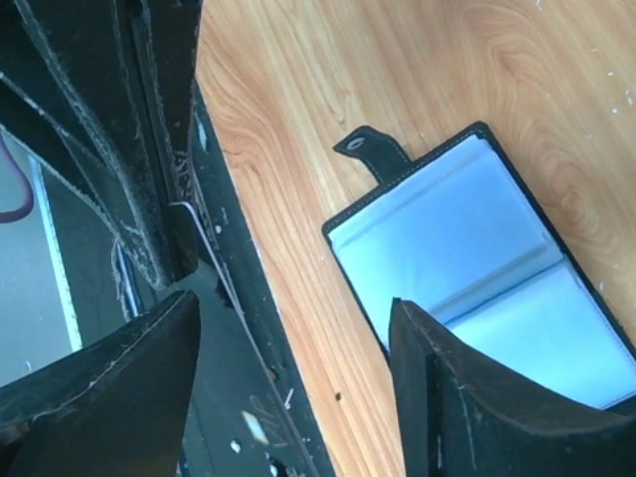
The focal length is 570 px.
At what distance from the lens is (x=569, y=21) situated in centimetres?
27.7

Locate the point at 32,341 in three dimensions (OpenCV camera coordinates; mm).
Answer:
(-211, 76, 417)

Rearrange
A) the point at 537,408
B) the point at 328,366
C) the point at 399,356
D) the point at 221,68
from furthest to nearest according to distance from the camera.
the point at 221,68
the point at 328,366
the point at 399,356
the point at 537,408

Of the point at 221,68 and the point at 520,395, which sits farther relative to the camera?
the point at 221,68

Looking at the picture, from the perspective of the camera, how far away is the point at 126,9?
115mm

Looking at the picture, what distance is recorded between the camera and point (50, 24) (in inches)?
4.05

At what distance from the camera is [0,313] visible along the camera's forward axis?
1.435 ft

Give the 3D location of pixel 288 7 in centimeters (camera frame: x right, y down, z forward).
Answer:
(-1.8, -14.5, 35.5)

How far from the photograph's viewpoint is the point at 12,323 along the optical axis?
1.410ft

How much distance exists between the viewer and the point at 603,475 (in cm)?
4.6

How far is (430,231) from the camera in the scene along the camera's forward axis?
0.932 feet

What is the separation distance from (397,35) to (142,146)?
0.228m

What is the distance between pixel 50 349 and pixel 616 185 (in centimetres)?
37.6

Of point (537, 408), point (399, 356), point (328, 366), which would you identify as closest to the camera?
point (537, 408)

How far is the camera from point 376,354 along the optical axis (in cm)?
29.9

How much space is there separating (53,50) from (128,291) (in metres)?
0.292

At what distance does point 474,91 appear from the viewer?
0.965ft

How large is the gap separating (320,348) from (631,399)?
15.1 cm

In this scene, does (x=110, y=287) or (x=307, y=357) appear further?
(x=110, y=287)

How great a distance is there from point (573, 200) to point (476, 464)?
22.4 cm

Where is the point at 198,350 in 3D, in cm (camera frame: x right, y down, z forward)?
(-3.4, 3.2, 16.2)

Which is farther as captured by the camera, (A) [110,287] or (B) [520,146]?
(A) [110,287]

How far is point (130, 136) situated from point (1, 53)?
3.9 cm
